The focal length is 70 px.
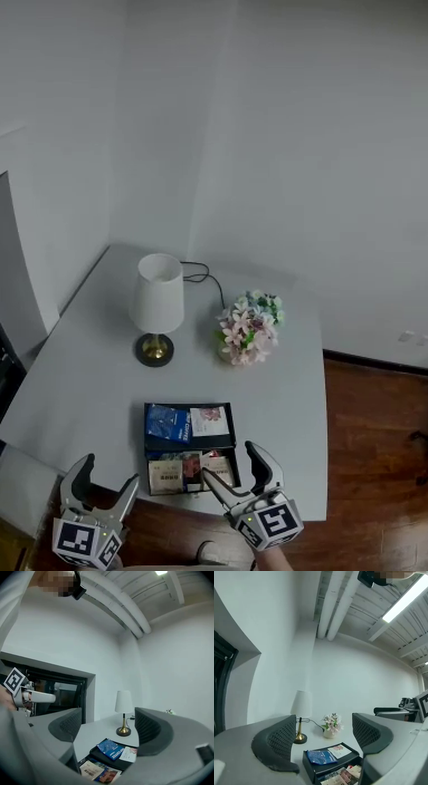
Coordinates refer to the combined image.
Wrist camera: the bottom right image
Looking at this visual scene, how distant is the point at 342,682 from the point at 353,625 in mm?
1487

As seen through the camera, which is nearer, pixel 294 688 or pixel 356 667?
pixel 294 688

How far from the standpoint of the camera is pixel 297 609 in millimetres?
961

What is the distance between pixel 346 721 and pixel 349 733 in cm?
66.5

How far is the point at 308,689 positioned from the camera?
1.193 meters

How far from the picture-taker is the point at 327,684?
4.319ft

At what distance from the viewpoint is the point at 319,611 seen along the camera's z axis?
1353mm

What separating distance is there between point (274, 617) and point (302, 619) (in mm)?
1068

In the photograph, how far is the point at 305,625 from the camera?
129.5 centimetres

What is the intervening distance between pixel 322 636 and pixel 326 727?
5.218 feet

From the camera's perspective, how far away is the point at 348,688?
1367 millimetres

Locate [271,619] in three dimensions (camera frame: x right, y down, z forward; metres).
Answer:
(-0.423, -0.496, 0.466)

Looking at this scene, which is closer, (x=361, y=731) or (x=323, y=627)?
(x=361, y=731)

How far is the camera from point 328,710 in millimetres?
1215

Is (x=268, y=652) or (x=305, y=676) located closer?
(x=268, y=652)

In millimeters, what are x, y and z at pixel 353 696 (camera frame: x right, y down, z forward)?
(619, 360, 1345)

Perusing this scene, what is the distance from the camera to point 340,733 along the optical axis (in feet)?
2.050

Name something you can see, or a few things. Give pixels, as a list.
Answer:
- printed packets (341, 780)
- blue packet (319, 756)
